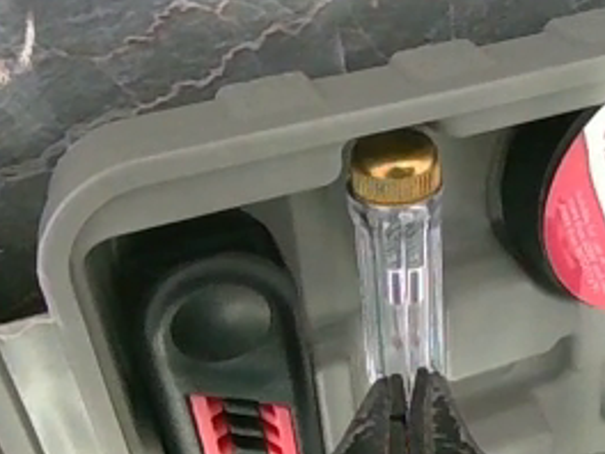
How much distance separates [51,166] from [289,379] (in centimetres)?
4.7

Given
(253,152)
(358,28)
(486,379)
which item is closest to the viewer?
(253,152)

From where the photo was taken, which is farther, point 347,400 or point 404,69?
point 347,400

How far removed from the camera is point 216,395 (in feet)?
0.45

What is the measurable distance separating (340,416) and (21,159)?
0.07m

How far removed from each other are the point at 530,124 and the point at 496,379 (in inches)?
2.26

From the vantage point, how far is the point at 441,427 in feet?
0.38

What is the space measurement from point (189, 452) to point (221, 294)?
0.096ft

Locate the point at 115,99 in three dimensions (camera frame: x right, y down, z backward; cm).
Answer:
(-2.6, -1.8, -13.3)

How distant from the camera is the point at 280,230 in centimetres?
13.4

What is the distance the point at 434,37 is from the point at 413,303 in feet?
0.14

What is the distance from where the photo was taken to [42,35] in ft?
0.41

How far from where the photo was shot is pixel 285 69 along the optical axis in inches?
5.43

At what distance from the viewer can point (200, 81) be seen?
5.32 inches

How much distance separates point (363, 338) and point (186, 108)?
0.159ft

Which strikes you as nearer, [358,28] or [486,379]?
[358,28]

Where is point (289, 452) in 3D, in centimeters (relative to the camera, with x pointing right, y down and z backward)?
(-0.2, 3.7, -14.6)

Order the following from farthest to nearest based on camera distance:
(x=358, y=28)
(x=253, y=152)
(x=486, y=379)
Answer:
1. (x=486, y=379)
2. (x=358, y=28)
3. (x=253, y=152)

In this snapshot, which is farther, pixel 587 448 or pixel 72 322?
pixel 587 448

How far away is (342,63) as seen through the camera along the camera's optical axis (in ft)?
0.46

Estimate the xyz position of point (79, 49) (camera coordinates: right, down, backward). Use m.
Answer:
(-0.030, -0.024, -0.128)

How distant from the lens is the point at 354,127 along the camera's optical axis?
117mm

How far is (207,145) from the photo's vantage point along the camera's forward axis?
0.371ft
